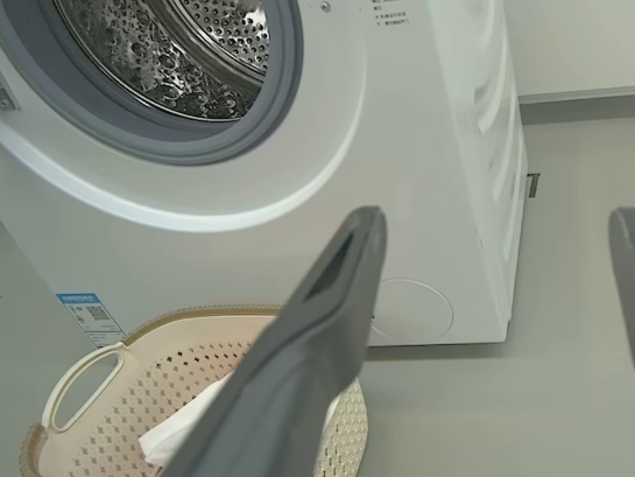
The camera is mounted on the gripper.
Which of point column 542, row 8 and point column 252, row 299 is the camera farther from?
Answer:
Point column 542, row 8.
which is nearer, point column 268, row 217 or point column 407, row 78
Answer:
Point column 407, row 78.
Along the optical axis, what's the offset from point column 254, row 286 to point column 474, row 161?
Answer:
-15.8cm.
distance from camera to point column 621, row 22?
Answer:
95.7cm.
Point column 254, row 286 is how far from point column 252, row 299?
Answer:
2.5cm.
